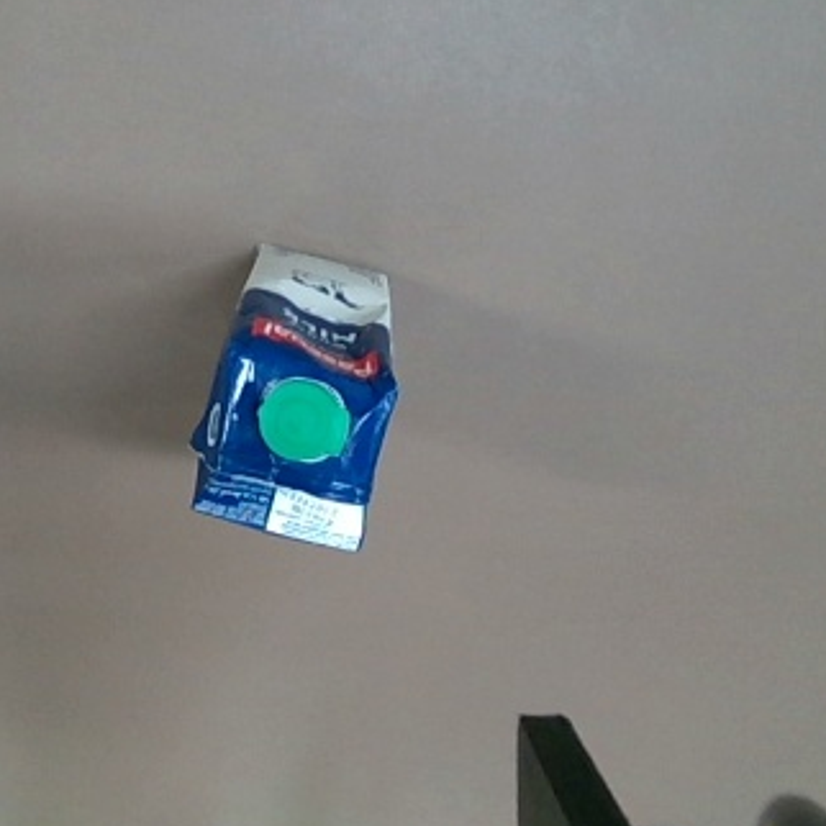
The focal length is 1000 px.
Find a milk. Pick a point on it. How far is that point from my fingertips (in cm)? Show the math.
Where the fingertips would meet: pixel (225, 734), depth ≈ 16.4 cm
Milk: pixel (303, 427), depth ≈ 37.8 cm
Ahead = object depth − fingertip depth = 37.8 − 16.4 = 21.4 cm
Right of the fingertips ≈ 1.6 cm
Down from the fingertips ≈ -3.9 cm
Total distance = √(ahead² + right² + down²) = √(21.4² + 1.6² + (-3.9)²) = 21.8 cm
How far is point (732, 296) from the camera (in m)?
0.57
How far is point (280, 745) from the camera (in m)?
0.65
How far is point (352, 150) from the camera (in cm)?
54.9
